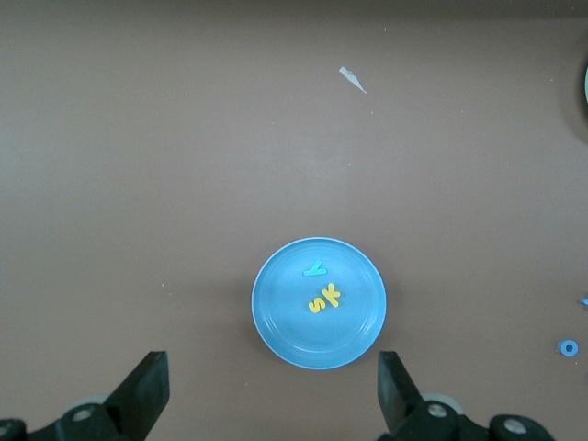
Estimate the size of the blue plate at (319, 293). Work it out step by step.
Actual size ≈ 19.6 cm
Opposite edges: (252, 303), (385, 303)
Apparent size = 385 - 252 = 133 px
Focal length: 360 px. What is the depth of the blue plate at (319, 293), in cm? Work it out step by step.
Distance from the camera = focal length * actual size / apparent size = 360 * 19.6 / 133 = 53.1 cm
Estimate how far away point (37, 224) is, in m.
0.555
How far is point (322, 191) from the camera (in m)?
0.539
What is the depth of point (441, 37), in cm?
52.3
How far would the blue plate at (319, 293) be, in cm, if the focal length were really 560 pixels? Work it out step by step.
Distance from the camera = focal length * actual size / apparent size = 560 * 19.6 / 133 = 82.5 cm
